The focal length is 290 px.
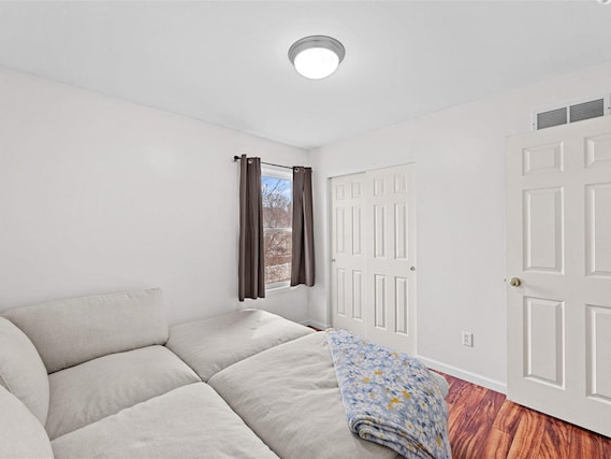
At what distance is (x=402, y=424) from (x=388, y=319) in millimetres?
2049

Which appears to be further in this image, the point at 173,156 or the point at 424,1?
the point at 173,156

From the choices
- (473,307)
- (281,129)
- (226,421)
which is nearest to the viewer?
(226,421)

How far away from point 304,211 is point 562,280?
250 centimetres

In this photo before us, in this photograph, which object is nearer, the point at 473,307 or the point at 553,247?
the point at 553,247

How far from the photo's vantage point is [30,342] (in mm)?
1626

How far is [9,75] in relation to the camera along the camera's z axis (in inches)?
73.7

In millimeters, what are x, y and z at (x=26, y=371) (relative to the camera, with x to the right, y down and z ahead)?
(-1256, 637, 1294)

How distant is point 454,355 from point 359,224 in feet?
5.30

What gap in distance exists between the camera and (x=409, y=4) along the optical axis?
139cm

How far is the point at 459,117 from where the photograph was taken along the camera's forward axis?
2531 mm

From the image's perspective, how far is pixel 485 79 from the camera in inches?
81.9

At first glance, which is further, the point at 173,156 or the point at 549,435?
the point at 173,156

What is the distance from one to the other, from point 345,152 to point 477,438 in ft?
9.27

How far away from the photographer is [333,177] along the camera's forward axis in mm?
3691

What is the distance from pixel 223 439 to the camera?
3.76 ft

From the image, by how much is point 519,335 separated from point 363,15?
2.36 meters

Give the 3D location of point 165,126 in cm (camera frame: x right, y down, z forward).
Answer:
(-124, -92, 256)

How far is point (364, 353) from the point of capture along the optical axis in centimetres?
169

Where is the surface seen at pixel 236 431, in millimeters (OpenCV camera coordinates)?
(-286, 837, 1199)

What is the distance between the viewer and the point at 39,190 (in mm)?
1977

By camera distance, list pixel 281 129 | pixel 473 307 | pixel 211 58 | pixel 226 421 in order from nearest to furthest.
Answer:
1. pixel 226 421
2. pixel 211 58
3. pixel 473 307
4. pixel 281 129

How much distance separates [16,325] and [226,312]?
5.20 feet
